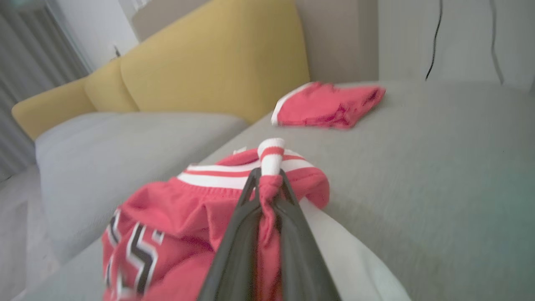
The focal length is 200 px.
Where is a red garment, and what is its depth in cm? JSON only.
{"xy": [320, 105], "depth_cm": 34.7}
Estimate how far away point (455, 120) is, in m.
0.27
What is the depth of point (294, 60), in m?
0.68
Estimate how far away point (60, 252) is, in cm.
36.3
